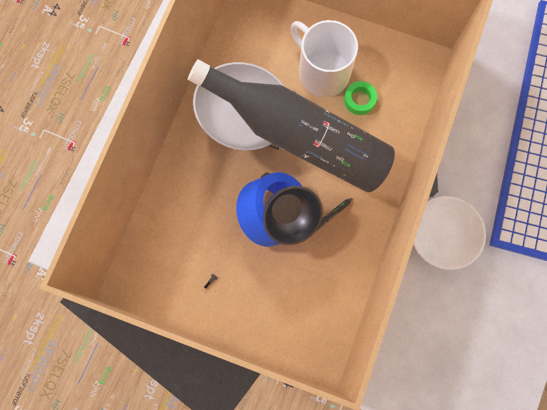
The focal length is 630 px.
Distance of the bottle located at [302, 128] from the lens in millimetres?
843 mm
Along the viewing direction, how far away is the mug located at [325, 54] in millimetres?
1052 mm
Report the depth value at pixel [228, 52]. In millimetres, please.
1057 mm
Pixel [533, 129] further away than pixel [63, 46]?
nope
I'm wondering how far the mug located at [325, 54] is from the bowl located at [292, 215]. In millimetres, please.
305 mm
